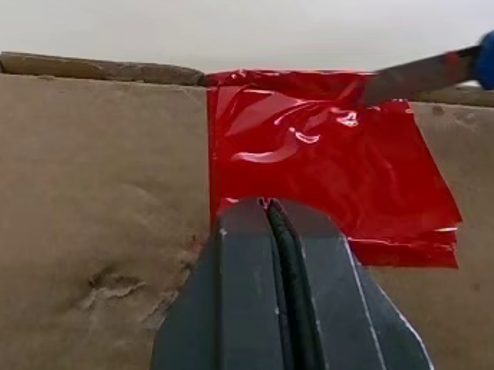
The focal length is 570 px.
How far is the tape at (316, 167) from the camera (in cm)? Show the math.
Actual size ~ 5.2 cm
Endpoints: (210, 166), (438, 170)
Apparent size = sqrt((438 - 210)**2 + (170 - 166)**2) = 228 px
Distance from the camera = focal length * actual size / apparent size = 570 * 5.2 / 228 = 13.0 cm
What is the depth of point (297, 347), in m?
0.062
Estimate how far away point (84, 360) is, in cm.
8.9
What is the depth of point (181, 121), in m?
0.125
